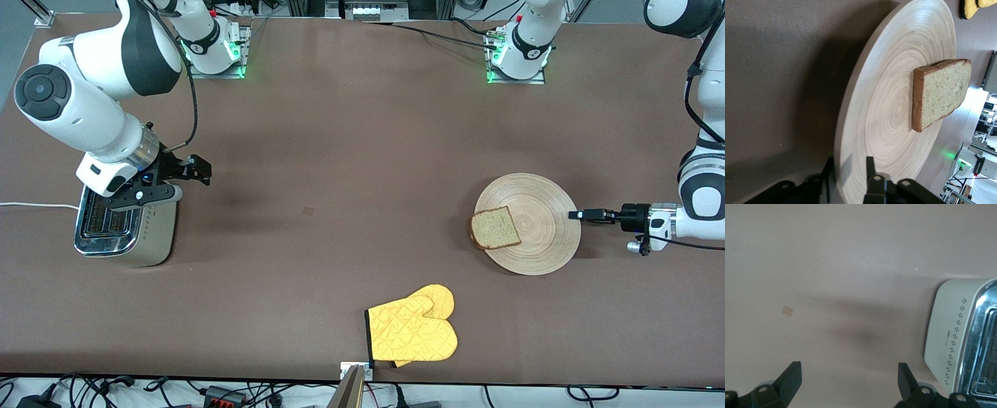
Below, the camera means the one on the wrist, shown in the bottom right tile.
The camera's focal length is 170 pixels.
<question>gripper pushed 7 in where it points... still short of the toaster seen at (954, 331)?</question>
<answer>No.</answer>
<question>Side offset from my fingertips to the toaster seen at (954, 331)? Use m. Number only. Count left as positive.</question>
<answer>-0.184</answer>
